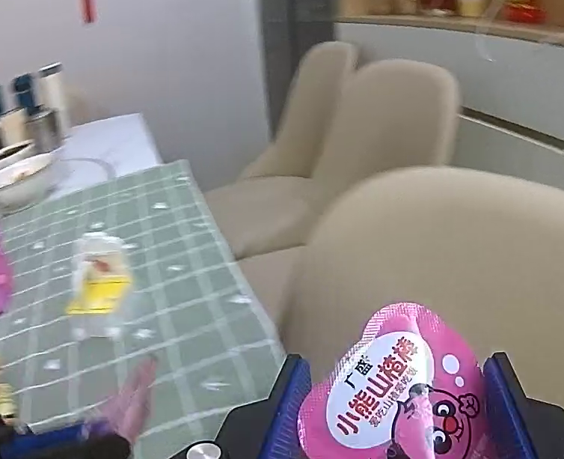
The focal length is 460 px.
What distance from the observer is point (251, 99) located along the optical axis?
2329 mm

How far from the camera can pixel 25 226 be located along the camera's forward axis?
699mm

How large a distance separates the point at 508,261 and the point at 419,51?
0.890 m

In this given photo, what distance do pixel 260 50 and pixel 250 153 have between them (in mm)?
542

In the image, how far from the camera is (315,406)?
112 millimetres

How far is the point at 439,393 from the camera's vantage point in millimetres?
107

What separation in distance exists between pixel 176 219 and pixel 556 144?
67.9 cm

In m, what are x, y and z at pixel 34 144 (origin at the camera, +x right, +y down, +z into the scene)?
(-0.645, -0.215, 1.047)

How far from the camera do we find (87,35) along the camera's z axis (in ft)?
6.291

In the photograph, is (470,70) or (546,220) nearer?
(546,220)

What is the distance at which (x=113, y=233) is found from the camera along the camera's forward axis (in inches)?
24.23

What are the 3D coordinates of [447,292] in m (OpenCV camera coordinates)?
(0.130, 0.050, 0.347)

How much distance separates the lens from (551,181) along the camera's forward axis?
0.771 m

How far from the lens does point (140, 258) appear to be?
1.773ft

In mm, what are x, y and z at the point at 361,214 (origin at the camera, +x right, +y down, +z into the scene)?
(68, -13, 391)

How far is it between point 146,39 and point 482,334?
7.001ft

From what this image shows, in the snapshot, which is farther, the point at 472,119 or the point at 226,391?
the point at 472,119

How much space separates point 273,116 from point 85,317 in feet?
6.657

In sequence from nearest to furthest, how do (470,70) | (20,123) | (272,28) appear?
1. (470,70)
2. (20,123)
3. (272,28)

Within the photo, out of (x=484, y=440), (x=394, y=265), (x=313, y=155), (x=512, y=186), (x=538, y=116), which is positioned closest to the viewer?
(x=484, y=440)

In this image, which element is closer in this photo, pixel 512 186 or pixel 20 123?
pixel 512 186

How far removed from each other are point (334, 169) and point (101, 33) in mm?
1533

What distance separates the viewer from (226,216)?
1337mm
